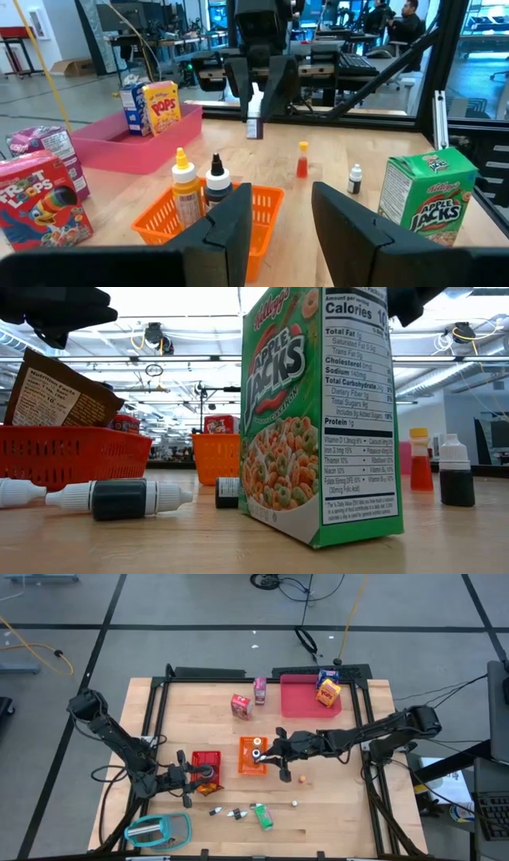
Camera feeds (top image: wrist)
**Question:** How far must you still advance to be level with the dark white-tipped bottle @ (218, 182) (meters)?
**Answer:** 0.162 m.

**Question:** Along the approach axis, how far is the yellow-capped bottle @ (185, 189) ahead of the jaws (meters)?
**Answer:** 0.175 m.

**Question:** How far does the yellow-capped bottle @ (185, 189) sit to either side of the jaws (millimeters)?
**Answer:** 96 mm left.

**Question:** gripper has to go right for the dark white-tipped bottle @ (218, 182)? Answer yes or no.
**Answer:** No.

